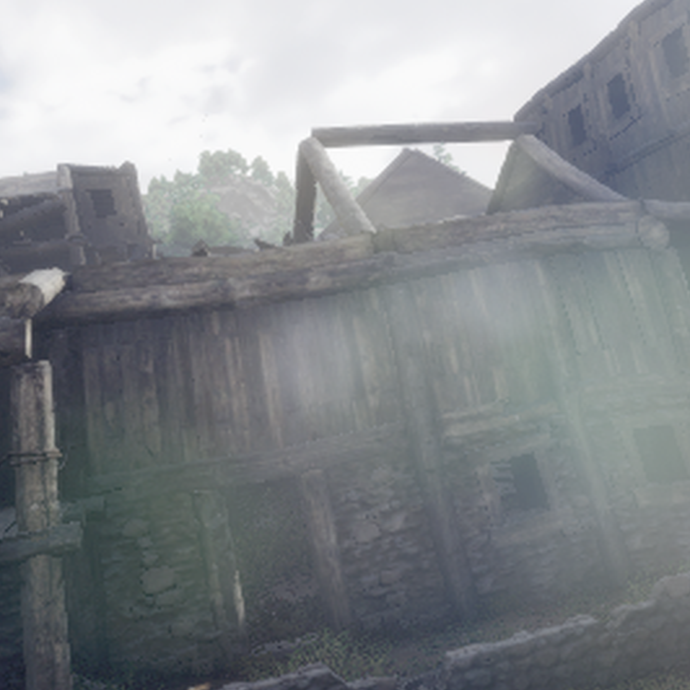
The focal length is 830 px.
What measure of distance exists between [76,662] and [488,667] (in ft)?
17.6

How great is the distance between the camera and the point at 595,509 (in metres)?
12.7

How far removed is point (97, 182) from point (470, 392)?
2161cm

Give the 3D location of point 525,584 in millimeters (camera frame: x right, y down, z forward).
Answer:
(2717, 3467, 12509)

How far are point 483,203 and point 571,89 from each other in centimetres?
1296

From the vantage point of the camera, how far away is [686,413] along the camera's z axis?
13143mm

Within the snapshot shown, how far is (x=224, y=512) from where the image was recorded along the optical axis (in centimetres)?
1200

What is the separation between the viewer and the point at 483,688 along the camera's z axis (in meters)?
8.78

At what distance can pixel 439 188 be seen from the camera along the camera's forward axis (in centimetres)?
3278

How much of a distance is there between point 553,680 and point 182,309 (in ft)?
22.3

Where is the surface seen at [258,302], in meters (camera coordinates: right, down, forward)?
(-1.22, -0.69, 12.34)

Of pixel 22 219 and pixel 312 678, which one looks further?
pixel 22 219

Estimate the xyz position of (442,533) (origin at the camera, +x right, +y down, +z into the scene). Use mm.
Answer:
(1464, 2642, 12267)

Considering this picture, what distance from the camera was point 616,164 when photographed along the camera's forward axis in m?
18.6

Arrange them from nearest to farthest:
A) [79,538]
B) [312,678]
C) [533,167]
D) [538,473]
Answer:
[312,678] → [79,538] → [538,473] → [533,167]

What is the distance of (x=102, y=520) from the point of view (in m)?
11.8

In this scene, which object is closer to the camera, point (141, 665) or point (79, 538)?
point (79, 538)

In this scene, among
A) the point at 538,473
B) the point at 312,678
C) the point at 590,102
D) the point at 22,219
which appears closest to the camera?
the point at 312,678

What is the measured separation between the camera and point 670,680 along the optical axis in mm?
8937

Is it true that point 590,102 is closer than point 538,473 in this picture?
No

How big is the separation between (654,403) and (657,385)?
0.29 m

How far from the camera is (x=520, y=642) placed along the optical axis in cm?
895

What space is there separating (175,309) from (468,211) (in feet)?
74.7
